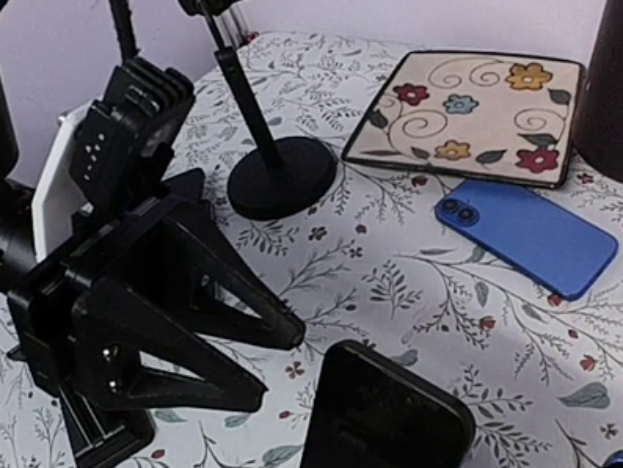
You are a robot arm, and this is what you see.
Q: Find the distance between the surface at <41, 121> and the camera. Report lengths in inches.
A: 27.3
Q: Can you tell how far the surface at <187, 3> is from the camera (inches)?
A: 17.0
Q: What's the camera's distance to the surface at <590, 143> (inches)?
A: 15.9
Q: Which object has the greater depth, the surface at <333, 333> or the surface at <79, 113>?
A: surface at <333, 333>
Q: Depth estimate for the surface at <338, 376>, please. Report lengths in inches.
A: 8.4
